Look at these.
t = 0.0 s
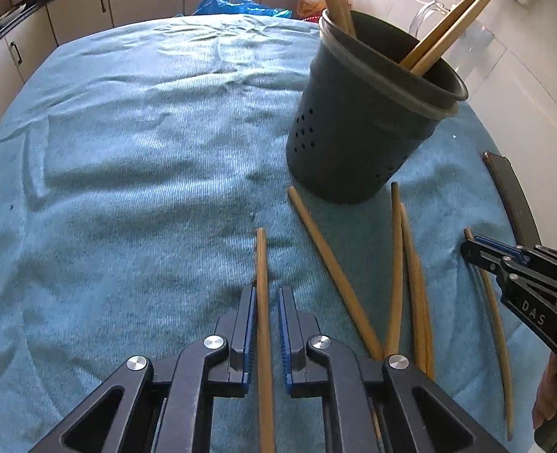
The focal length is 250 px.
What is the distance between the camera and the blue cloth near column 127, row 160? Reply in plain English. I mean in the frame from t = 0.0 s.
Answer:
I'd say 14.5 cm.
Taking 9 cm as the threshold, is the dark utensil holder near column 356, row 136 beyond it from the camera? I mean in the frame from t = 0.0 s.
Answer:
Yes
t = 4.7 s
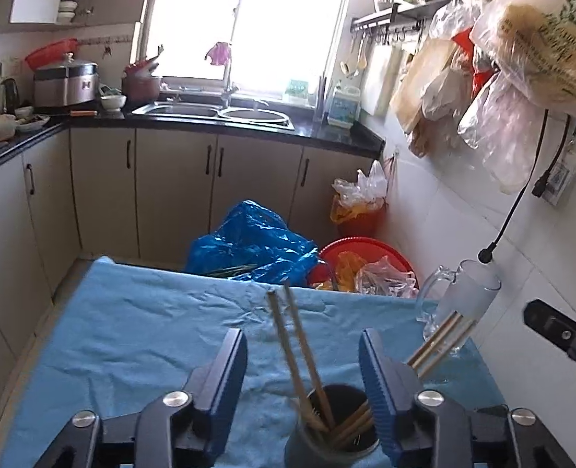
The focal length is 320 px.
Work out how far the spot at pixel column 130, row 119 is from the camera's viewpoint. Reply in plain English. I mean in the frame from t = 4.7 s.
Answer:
It's about 120.0 cm away.
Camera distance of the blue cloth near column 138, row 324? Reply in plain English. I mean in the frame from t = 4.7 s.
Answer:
Depth: 41.6 cm.
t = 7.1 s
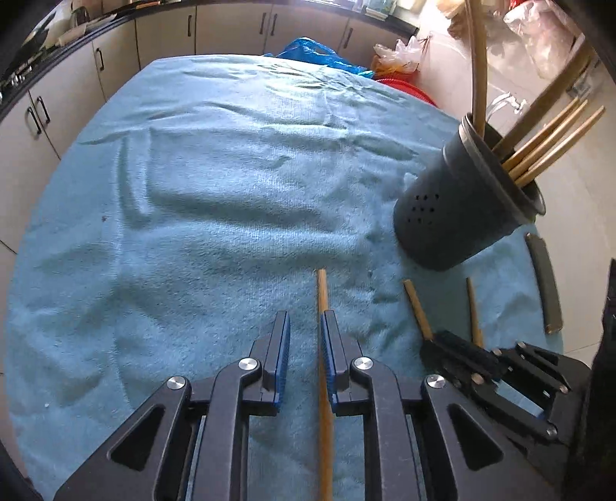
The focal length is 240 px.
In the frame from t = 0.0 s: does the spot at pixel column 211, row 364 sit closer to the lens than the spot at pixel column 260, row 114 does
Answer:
Yes
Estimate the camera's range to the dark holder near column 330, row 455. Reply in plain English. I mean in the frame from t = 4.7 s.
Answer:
22.5 cm from the camera.
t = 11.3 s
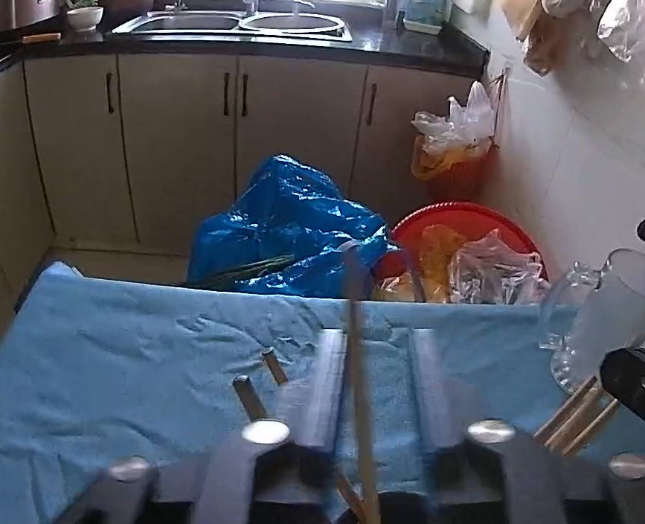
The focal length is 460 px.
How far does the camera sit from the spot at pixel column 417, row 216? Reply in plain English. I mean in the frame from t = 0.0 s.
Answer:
Somewhere near 17.3 cm.
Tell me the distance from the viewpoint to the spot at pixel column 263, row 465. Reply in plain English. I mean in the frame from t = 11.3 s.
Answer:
The depth is 8.1 cm.
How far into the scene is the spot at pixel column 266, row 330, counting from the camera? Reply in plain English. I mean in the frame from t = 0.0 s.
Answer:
Looks like 11.7 cm.
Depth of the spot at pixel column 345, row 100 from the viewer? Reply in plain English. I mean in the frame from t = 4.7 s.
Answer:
The camera is 161.9 cm from the spot at pixel column 345, row 100.
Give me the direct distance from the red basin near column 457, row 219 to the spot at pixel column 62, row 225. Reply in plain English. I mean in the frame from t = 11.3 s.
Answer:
The distance is about 139.5 cm.
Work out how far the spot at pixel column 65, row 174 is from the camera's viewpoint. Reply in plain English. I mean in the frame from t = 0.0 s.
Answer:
It's roughly 13.1 cm from the lens.
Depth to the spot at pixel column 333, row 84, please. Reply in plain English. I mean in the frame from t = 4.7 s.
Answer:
Roughly 162.9 cm.
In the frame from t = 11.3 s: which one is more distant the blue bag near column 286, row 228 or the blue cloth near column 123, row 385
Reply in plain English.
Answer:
That's the blue bag.
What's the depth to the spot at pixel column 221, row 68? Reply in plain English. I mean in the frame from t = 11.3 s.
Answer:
I'd estimate 118.1 cm.
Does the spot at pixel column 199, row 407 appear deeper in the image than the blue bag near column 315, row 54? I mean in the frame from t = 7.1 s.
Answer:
No
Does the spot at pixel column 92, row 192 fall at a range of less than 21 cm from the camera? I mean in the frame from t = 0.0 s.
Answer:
Yes
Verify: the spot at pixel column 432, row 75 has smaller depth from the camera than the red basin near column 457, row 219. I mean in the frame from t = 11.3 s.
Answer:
No
